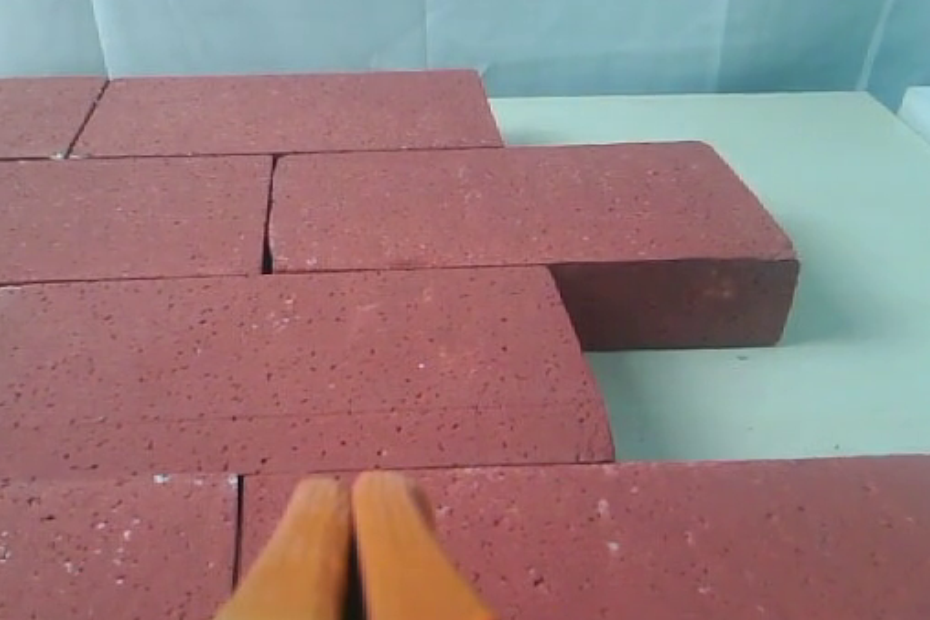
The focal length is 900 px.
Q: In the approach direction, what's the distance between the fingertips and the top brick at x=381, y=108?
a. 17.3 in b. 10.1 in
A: a
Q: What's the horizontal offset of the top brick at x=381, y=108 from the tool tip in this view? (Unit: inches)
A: 0.7 in to the right.
